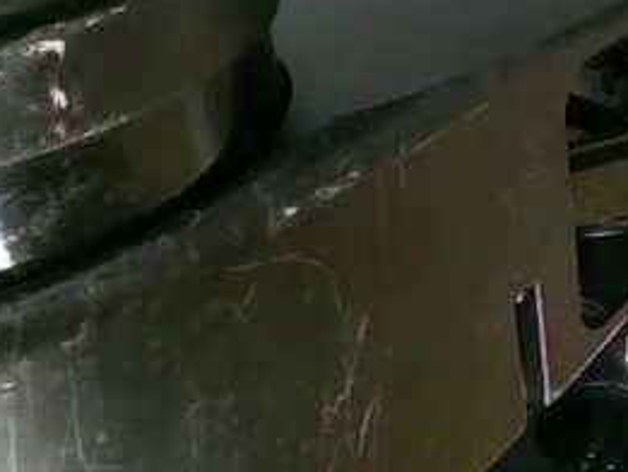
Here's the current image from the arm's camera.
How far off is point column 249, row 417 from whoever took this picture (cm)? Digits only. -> 18.3
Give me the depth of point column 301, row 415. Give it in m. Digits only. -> 0.191
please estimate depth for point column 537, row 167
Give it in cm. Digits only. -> 22.2
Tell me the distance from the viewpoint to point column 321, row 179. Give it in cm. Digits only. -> 17.9
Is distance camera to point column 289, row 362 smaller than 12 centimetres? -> no
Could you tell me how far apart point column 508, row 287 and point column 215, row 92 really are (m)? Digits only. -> 0.088
